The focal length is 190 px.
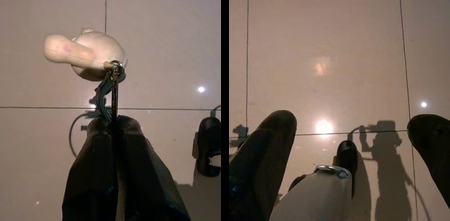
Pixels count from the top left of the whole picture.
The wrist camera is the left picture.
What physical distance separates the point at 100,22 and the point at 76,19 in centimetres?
7.8

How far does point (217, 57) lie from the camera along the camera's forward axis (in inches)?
25.10

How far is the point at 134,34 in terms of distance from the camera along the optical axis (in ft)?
2.029

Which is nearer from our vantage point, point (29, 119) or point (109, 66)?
point (109, 66)

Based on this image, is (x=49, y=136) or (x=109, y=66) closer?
(x=109, y=66)

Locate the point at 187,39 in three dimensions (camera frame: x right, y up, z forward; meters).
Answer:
(0.255, 0.235, 0.630)

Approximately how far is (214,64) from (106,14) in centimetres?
39.6

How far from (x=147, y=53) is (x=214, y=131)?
328 mm

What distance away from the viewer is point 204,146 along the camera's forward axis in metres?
0.606

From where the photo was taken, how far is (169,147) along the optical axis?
0.627m

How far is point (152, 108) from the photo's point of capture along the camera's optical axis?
625mm

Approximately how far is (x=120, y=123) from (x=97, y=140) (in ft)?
0.065

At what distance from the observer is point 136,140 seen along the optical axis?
0.234 feet

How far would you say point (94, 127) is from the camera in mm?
84

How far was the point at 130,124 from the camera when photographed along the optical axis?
3.30 inches

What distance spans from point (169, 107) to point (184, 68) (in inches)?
5.43

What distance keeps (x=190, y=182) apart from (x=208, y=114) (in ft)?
0.758

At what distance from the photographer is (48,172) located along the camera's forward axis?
598 mm

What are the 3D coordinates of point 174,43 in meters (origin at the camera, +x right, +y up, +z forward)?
(0.210, 0.222, 0.627)

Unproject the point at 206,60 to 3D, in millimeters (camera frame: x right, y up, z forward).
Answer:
(316, 166, 635)

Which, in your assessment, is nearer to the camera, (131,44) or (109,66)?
(109,66)
